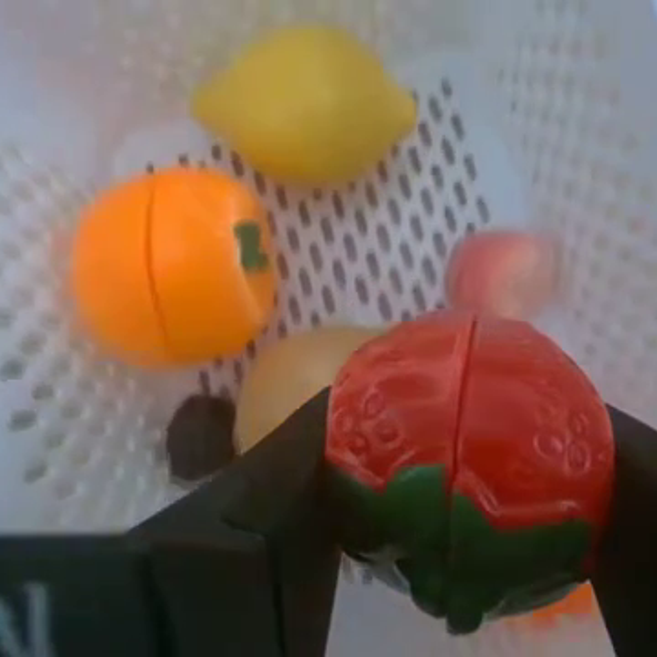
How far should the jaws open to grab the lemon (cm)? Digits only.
4.3
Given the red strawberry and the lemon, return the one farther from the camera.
lemon
